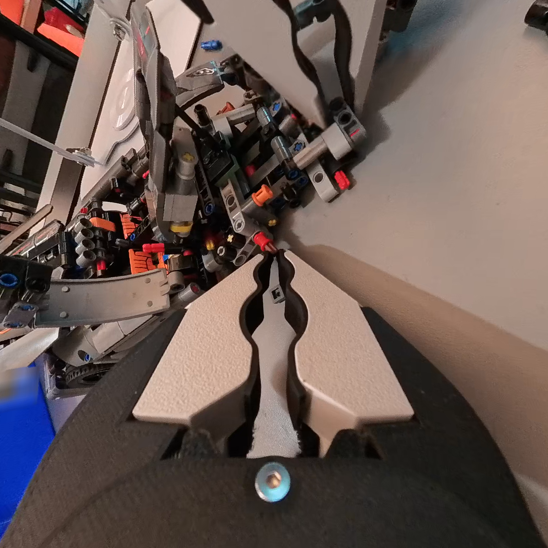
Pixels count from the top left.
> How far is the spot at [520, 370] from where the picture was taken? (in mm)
roughly 91 mm
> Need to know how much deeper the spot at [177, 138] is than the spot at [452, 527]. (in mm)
roughly 82 mm
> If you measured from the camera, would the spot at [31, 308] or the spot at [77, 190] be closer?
the spot at [31, 308]
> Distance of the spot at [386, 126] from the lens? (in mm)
roughly 134 mm
